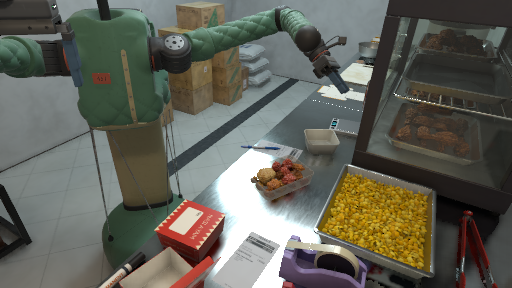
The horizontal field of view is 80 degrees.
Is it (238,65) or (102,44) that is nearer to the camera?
(102,44)

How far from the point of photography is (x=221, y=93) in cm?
361.1

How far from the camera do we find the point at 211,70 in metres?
3.439

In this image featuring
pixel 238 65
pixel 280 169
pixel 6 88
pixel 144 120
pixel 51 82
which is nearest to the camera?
pixel 280 169

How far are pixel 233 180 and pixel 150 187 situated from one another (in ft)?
3.270

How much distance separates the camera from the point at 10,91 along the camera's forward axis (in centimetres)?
234.7

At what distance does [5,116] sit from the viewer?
2.364m

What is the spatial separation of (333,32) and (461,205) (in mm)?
3508

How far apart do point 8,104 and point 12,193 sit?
68.9 centimetres

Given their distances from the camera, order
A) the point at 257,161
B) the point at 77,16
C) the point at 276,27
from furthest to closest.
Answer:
1. the point at 276,27
2. the point at 77,16
3. the point at 257,161

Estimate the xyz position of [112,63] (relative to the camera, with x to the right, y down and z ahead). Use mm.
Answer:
(-548, -308, 1171)

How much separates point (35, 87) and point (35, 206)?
100.0 cm

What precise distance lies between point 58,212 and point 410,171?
2.190 meters

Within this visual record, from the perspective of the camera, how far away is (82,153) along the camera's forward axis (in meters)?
2.703

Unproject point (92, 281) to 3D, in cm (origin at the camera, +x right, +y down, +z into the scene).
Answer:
(-88.4, 74.4, 165.8)

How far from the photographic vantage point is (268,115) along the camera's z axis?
3.460 m

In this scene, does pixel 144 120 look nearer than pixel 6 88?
Yes

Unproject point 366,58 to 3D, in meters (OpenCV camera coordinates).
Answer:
(0.772, -0.597, 2.141)

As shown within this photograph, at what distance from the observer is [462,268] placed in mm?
664

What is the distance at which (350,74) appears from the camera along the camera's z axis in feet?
5.896

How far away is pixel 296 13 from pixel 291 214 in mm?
859

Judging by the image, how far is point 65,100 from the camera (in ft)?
8.982

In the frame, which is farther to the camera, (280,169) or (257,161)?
(257,161)
